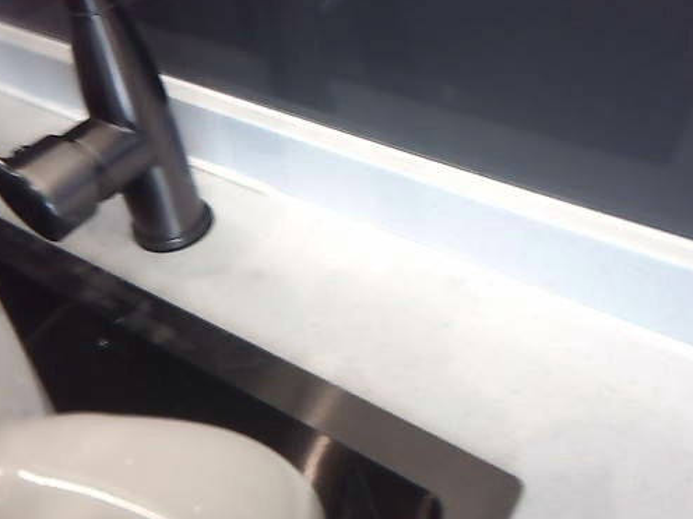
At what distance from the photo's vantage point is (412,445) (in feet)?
0.915

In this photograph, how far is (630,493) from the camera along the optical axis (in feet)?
0.862

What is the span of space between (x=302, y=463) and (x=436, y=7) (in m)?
0.210

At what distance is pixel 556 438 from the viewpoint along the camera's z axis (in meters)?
0.283

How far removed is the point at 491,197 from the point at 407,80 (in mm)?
72

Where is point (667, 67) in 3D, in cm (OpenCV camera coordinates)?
(12.3, -7.4, 23.8)

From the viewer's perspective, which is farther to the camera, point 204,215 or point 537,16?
point 204,215

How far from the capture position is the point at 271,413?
0.977 ft

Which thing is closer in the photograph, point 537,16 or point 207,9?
point 537,16

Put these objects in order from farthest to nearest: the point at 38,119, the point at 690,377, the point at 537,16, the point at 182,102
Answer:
the point at 38,119
the point at 182,102
the point at 690,377
the point at 537,16

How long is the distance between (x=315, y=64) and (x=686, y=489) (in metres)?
0.270

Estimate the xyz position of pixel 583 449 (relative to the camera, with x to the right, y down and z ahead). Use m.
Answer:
(0.105, 0.084, 0.278)

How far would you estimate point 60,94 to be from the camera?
1.617 feet

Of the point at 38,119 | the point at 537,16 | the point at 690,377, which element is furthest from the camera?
the point at 38,119

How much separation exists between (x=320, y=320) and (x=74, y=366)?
0.131 m

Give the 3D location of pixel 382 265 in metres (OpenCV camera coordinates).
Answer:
(0.021, 0.004, 0.367)

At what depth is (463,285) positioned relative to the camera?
35.1 centimetres

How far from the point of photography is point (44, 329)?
0.364m

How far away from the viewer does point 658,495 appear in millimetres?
260

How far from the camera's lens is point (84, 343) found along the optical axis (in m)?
0.351

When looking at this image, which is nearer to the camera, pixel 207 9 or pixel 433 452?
pixel 433 452

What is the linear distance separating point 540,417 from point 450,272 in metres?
0.099

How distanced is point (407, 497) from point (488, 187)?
0.506 feet
